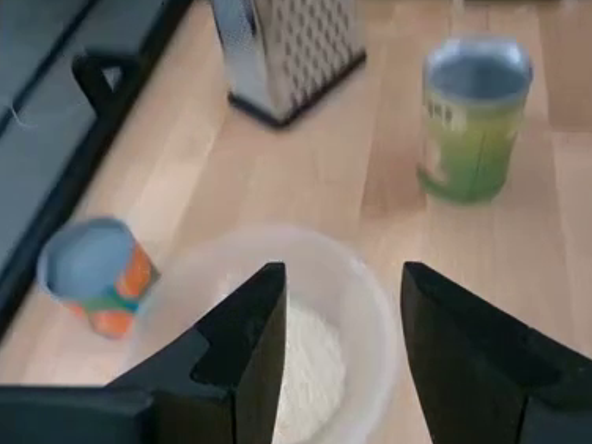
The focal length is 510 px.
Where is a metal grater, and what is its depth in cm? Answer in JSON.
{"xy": [282, 5], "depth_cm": 39.1}
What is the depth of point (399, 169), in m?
0.41
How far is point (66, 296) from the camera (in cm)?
31.8
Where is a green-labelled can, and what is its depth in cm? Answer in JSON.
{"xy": [474, 117], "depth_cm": 30.8}
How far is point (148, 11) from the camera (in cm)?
232.5
